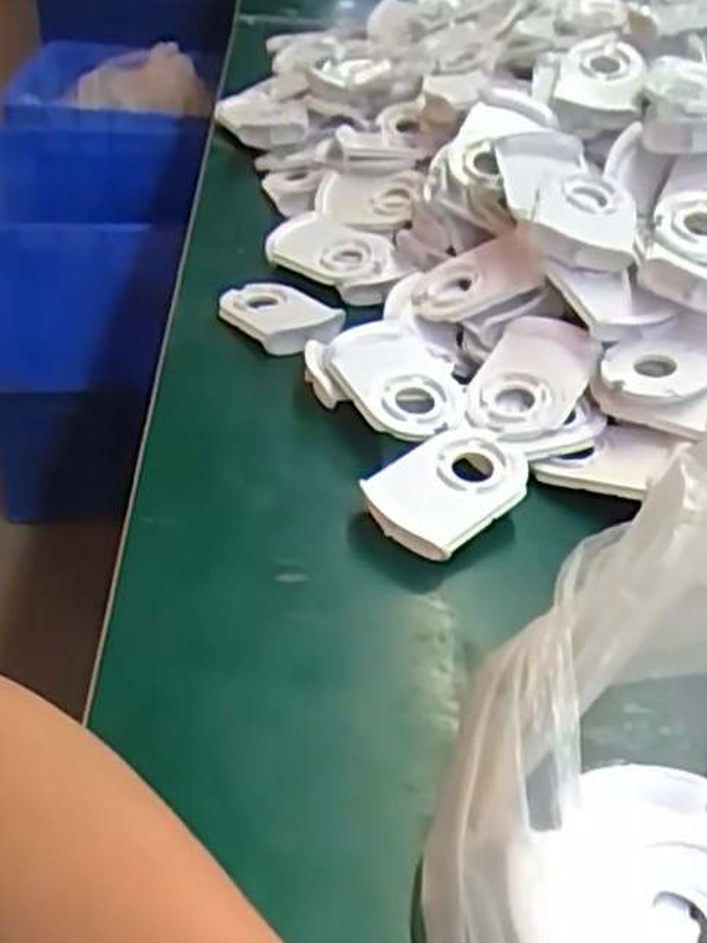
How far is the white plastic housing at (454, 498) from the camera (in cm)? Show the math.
Edges: (384, 534), (521, 451)
True size: about 7.8 cm
Size in pixels = sqrt((521 - 384)^2 + (534 - 451)^2) = 160 px
Focal length: about 970 px
Distance from the camera = focal length * true size / size in pixels = 970 * 7.8 / 160 = 47.3 cm
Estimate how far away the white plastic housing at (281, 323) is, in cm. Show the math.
Edges: (223, 293), (329, 340)
True size: about 7.2 cm
Size in pixels = sqrt((329 - 223)^2 + (340 - 293)^2) = 116 px
Distance from the camera = focal length * true size / size in pixels = 970 * 7.2 / 116 = 60.2 cm
